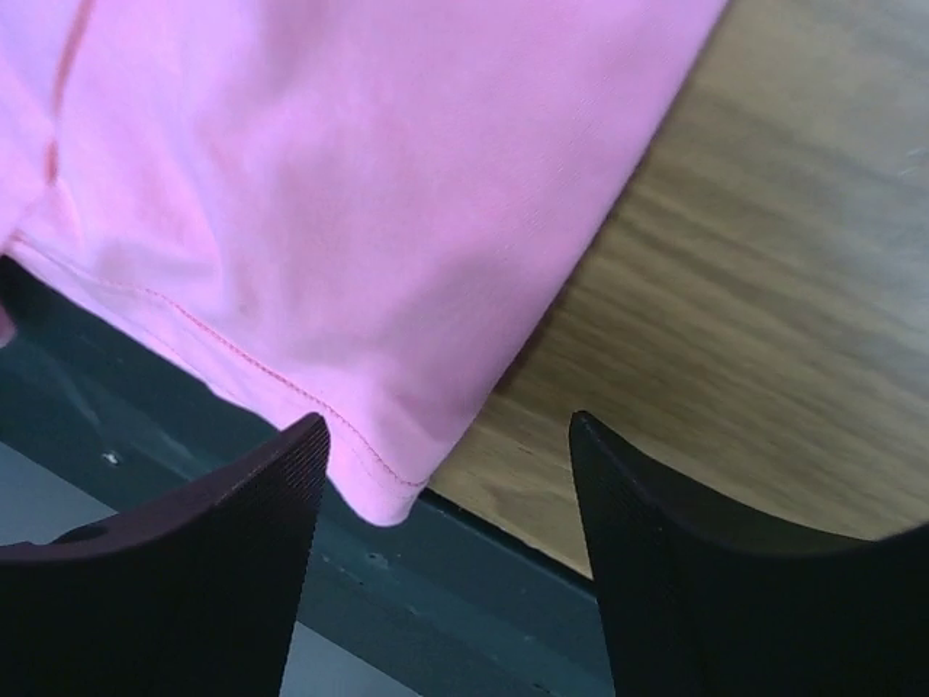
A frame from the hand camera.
How far does the pink cloth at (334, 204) sit to either side of the jaws? Report lengths in centimetres. Count right as positive. -2.8
